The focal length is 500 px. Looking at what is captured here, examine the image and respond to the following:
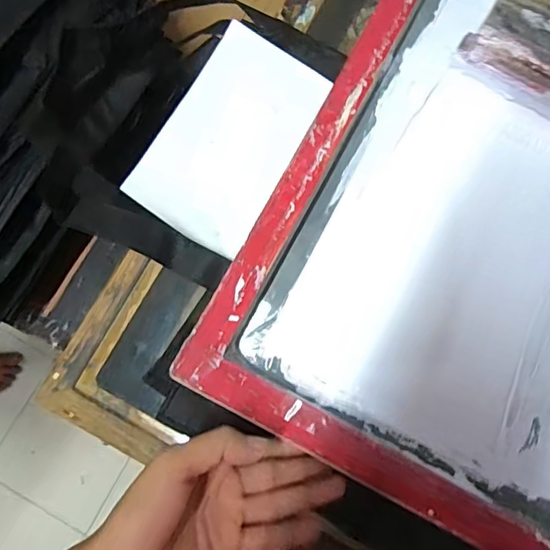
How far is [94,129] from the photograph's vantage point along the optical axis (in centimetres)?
50.5

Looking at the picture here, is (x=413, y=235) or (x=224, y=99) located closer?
(x=413, y=235)

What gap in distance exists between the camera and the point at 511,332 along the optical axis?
40.9 cm

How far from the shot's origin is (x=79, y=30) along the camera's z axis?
450 millimetres

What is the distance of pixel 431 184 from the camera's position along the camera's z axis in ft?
1.412

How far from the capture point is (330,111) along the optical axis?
0.413 m

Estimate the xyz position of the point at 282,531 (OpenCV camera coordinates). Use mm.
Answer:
(7, 170, 362)

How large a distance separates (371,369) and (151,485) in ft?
0.600

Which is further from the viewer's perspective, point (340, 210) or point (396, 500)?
point (340, 210)

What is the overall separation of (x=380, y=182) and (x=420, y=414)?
0.196 m

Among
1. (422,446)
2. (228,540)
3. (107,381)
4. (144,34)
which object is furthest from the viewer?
(144,34)

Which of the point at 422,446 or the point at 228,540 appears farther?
the point at 422,446

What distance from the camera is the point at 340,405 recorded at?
16.17 inches

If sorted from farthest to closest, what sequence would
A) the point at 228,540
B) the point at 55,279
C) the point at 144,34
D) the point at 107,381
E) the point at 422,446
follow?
1. the point at 55,279
2. the point at 144,34
3. the point at 107,381
4. the point at 422,446
5. the point at 228,540

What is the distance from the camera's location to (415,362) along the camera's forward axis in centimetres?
41.2

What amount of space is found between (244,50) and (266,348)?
1.420ft

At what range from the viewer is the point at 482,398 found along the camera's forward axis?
40.4 cm

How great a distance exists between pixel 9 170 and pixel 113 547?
13.45 inches

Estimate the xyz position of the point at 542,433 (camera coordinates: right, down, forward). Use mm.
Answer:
(212, 124, 398)

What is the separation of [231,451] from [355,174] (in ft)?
0.802

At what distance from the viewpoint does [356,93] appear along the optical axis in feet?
1.369

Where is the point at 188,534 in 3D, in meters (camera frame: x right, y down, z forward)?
(-0.053, 0.161, 0.345)

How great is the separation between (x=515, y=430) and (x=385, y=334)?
0.124 m
